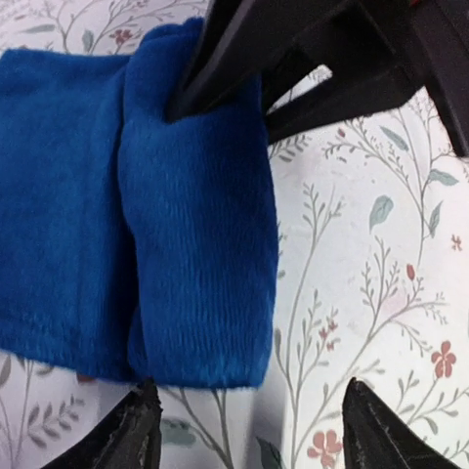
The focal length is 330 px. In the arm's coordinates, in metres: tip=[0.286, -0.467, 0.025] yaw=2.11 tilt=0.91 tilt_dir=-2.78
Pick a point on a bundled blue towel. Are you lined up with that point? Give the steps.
Bundled blue towel: at (109, 236)
Spot straight below the gripper: (240, 395)
Gap right in the picture ≈ -0.051 m
Gap up in the picture ≈ 0.053 m
Picture right, in the arm's axes = (cos(yaw), sin(yaw)) = (cos(2.11), sin(2.11)) = (-0.513, 0.858)
Picture up, in the arm's axes = (-sin(yaw), cos(yaw)) = (-0.858, -0.513)
Move = gap right × picture right + gap up × picture up = -0.051 × (-0.513, 0.858) + 0.053 × (-0.858, -0.513) = (-0.019, -0.071) m
Target = tip + move = (0.286, -0.467) + (-0.019, -0.071) = (0.267, -0.538) m
Length of the move = √((-0.019)² + (-0.071)²) = 0.073 m
Lined up (within 0.02 m)? 0.073 ≥ 0.02, so no
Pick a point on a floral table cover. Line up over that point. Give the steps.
Floral table cover: at (396, 298)
Spot straight below the gripper: (240, 395)
Gap right in the picture ≈ 0.074 m
Gap up in the picture ≈ 0.038 m
Picture right, in the arm's axes = (cos(yaw), sin(yaw)) = (cos(2.11), sin(2.11)) = (-0.513, 0.858)
Picture up, in the arm's axes = (-sin(yaw), cos(yaw)) = (-0.858, -0.513)
Move = gap right × picture right + gap up × picture up = 0.074 × (-0.513, 0.858) + 0.038 × (-0.858, -0.513) = (-0.071, 0.044) m
Target = tip + move = (0.286, -0.467) + (-0.071, 0.044) = (0.215, -0.423) m
Length of the move = √((-0.071)² + 0.044²) = 0.084 m
Lined up to begin with (within 0.02 m)? 0.084 ≥ 0.02, so no
